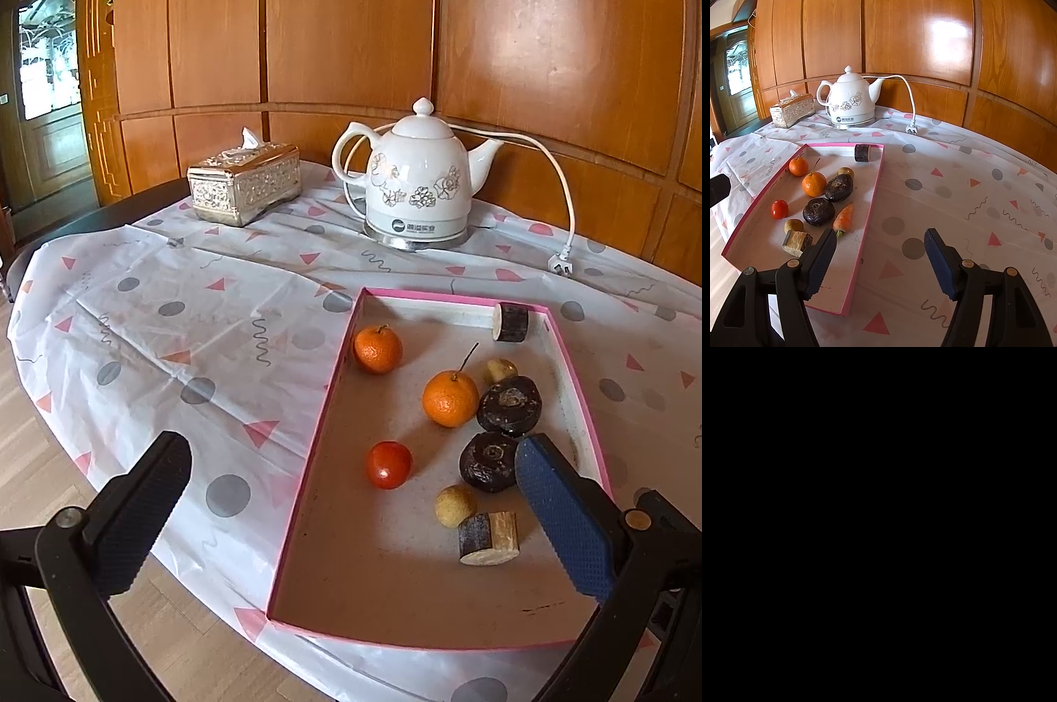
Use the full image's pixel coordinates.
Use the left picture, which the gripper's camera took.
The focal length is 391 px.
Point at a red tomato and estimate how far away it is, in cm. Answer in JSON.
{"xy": [387, 466], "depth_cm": 21.9}
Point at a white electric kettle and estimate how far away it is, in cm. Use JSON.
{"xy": [415, 182], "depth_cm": 45.6}
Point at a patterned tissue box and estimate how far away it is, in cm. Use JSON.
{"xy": [245, 189], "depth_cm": 55.7}
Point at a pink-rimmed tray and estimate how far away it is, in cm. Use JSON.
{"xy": [317, 448], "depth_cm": 22.9}
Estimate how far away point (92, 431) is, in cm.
26.9
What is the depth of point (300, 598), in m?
0.17
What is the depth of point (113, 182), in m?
1.95
